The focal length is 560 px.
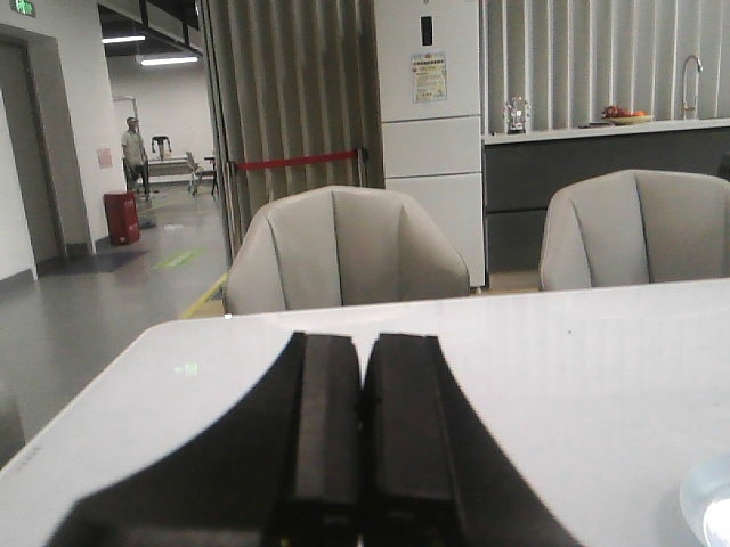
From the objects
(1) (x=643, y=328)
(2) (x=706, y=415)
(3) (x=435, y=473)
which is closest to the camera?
(3) (x=435, y=473)

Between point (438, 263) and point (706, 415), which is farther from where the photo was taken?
point (438, 263)

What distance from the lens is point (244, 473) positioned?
7.1 cm

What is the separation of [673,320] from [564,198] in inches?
16.04

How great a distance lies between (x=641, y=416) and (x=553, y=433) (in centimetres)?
8.9

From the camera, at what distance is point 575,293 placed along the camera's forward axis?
0.903 metres

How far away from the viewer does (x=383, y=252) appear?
3.892 feet

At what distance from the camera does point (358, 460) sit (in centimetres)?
7.9

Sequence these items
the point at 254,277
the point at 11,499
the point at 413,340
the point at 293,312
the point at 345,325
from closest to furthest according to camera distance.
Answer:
the point at 413,340
the point at 11,499
the point at 345,325
the point at 293,312
the point at 254,277

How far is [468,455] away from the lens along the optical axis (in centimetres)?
7.9

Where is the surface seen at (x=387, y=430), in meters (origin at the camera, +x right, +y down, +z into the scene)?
(0.003, 0.027, 0.083)

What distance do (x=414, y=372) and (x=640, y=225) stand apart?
1.150 meters

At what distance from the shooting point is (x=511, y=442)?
0.501 metres

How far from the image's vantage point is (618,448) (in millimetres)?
480

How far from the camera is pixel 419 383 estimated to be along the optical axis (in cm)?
9.6

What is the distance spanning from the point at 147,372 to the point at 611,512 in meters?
0.558

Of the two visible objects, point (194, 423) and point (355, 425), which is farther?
point (194, 423)

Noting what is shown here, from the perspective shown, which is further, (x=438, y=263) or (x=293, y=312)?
(x=438, y=263)

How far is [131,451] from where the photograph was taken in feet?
1.754

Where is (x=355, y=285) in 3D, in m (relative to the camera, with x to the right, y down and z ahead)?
(-0.023, 0.080, 1.202)

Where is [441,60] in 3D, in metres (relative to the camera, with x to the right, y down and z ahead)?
(0.423, -1.044, 3.128)

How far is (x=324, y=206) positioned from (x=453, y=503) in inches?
45.63
